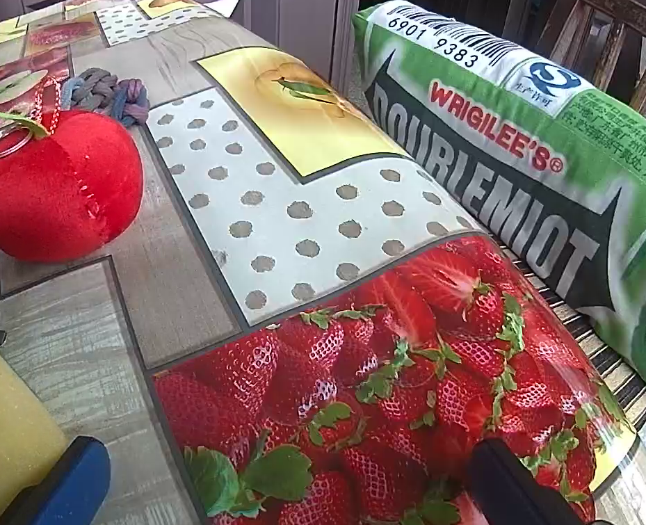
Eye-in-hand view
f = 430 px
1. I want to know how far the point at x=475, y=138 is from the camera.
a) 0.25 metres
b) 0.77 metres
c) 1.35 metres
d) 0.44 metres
d)
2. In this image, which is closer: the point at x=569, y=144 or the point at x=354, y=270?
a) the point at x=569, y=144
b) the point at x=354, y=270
b)
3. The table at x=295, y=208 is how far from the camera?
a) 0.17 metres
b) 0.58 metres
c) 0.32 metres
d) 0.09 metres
a)
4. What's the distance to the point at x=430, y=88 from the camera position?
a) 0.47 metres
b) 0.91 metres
a)
